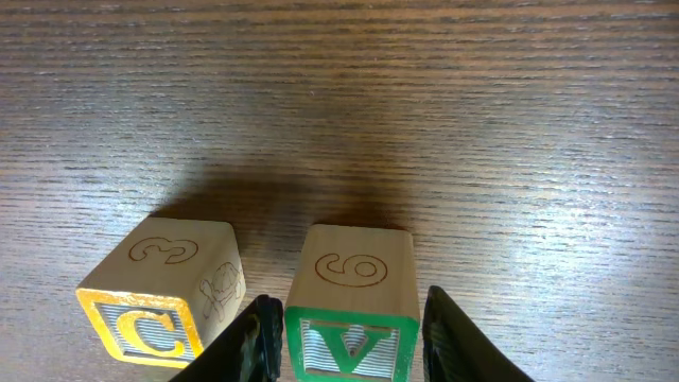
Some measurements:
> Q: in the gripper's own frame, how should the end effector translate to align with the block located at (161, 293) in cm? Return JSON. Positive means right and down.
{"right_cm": -4.2, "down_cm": -1.4}
